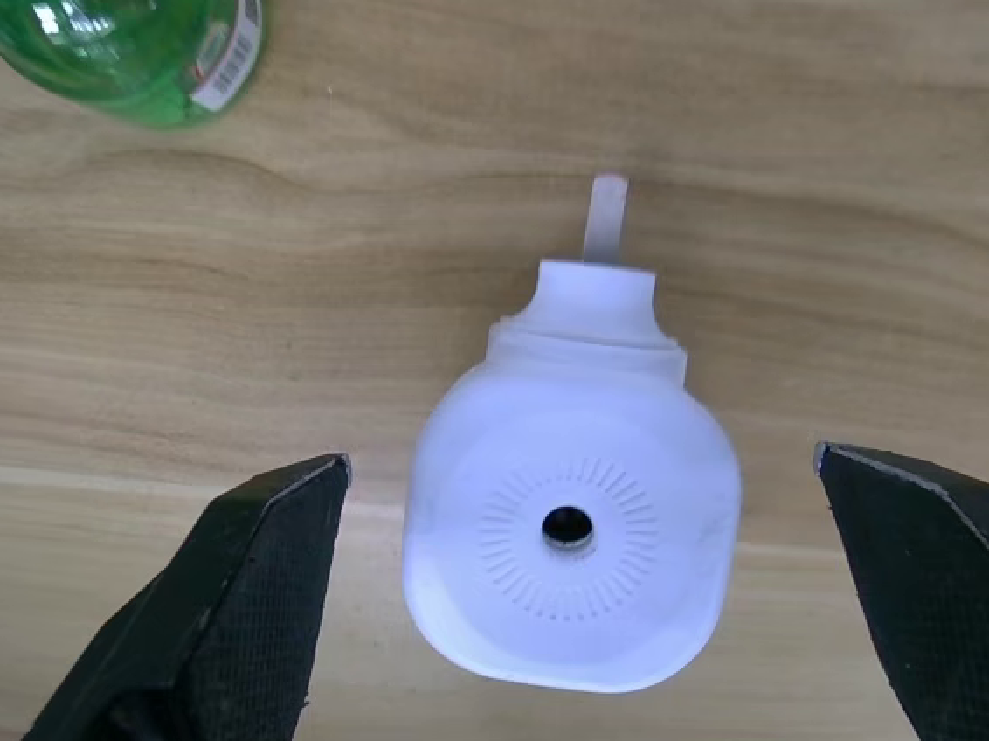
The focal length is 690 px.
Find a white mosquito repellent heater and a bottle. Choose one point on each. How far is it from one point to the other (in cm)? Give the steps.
White mosquito repellent heater: pixel (575, 502), depth ≈ 9.5 cm
Bottle: pixel (152, 53), depth ≈ 11.4 cm
Difference across the image ≈ 10.1 cm
Depth difference = 11.4 − 9.5 = 1.9 cm
Distance = √(difference across the image² + depth difference²) = √(10.1² + 1.9²) = 10.3 cm
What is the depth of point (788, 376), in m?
0.151
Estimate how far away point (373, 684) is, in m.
0.170
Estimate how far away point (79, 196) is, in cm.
14.9
